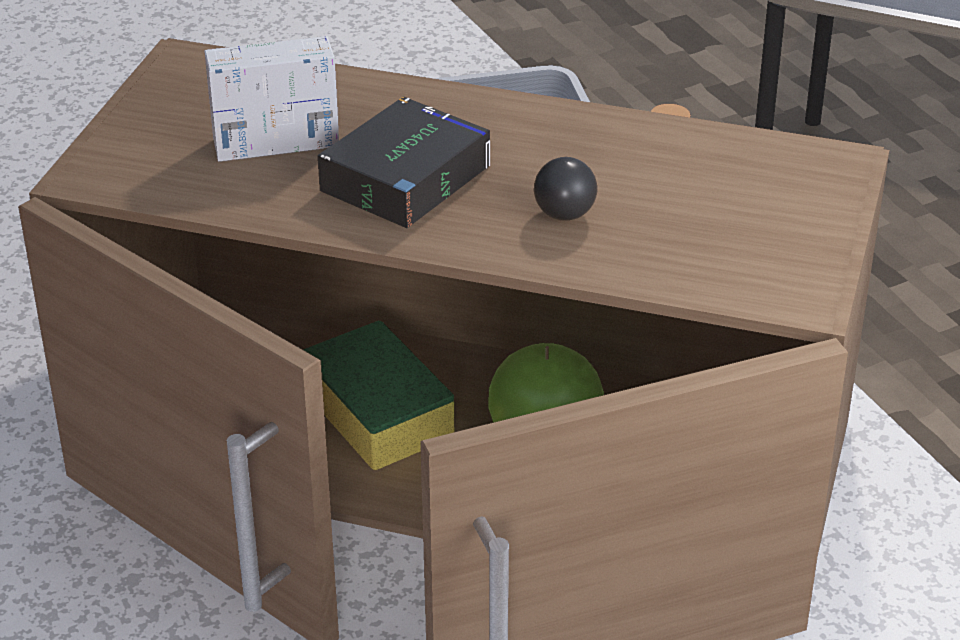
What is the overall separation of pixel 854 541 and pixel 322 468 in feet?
1.29

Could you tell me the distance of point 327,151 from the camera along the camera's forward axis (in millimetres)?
1223

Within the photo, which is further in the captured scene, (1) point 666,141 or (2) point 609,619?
(1) point 666,141

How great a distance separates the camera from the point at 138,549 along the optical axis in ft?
4.32

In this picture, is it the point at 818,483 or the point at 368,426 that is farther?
the point at 368,426

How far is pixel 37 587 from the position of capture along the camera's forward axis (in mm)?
1288

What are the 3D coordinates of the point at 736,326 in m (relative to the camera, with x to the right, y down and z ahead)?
(0.151, 0.004, 1.138)

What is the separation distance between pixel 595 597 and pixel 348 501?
24.8 centimetres

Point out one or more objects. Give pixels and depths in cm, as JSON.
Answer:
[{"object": "ball", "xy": [565, 188], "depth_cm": 118.5}]

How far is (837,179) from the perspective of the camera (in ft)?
4.10

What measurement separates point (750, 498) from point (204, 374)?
0.34m

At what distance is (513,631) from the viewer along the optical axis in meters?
1.15

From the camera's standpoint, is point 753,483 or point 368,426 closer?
point 753,483

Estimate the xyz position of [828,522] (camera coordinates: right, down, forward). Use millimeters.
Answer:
(241, 140, 1335)

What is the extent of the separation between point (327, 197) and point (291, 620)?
274 millimetres

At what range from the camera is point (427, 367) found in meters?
1.46

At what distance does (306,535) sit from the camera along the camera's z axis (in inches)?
46.56

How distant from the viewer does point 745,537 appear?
117.4cm
